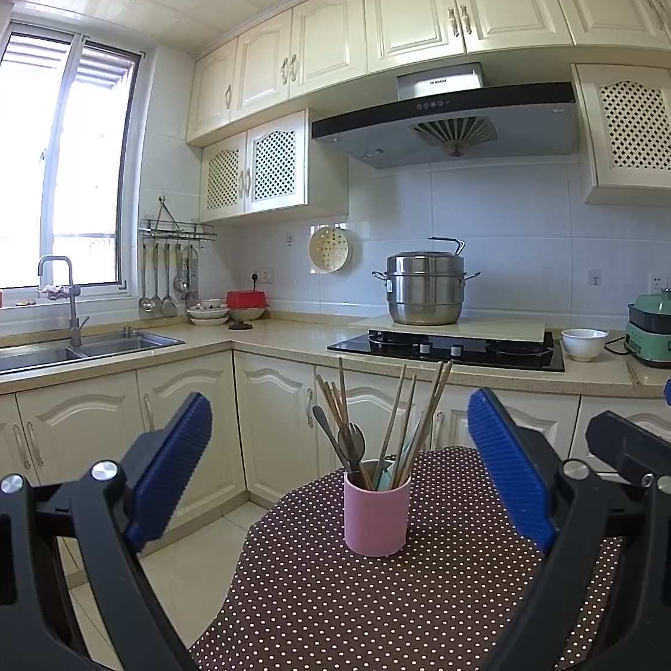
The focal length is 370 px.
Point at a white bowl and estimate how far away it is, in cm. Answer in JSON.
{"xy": [584, 344], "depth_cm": 86.2}
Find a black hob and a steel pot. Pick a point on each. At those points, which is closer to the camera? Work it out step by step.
Black hob: at (454, 351), depth ≈ 102.0 cm
Steel pot: at (424, 289), depth ≈ 116.8 cm
Comparison: 102.0 < 116.8
Closer to the camera: black hob
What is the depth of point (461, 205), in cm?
140.8
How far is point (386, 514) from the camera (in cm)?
36.4
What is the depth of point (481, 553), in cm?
34.9
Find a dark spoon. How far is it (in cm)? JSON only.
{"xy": [351, 443], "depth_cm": 41.5}
